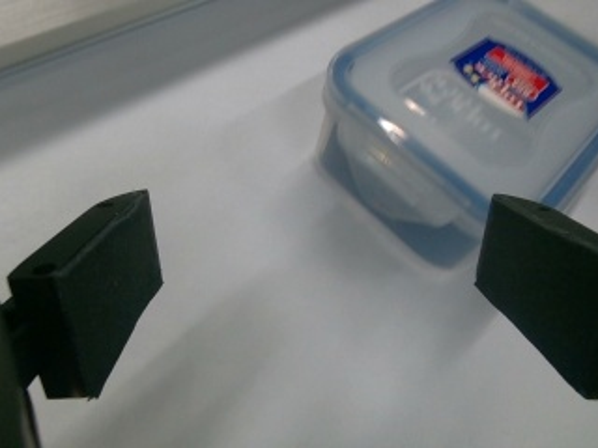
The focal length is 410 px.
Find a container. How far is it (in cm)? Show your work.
Position in the image: (483, 107)
Edges: (369, 38), (569, 197)
Span in the image = √((569 − 369)² + (197 − 38)²) = 256 px
True span ≈ 9.1 cm
Distance from the camera = focal length × true span / span in the image = 410 × 9.1 / 256 = 14.6 cm
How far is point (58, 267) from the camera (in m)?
0.067
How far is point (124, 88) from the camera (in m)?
0.189
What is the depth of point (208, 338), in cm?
13.7
